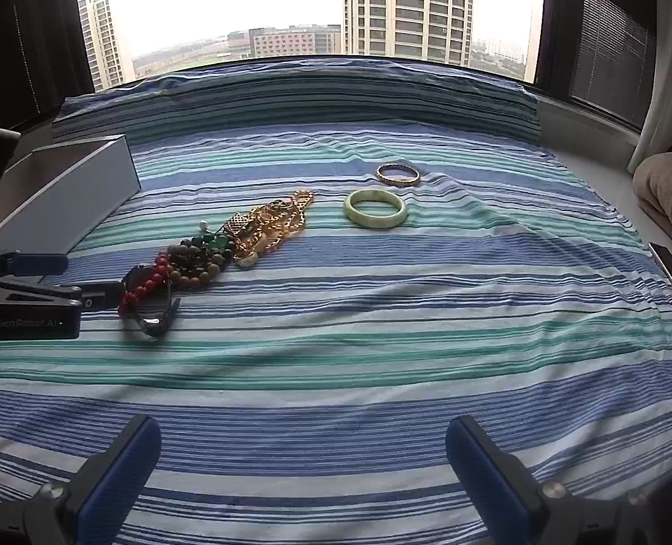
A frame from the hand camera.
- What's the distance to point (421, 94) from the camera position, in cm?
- 66 cm.
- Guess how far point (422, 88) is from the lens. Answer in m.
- 0.66 m.
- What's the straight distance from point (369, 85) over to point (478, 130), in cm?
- 26 cm.
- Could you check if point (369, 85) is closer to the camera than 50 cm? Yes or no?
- No.
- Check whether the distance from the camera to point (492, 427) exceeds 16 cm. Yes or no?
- Yes.
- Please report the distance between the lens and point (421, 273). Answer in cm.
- 32 cm.
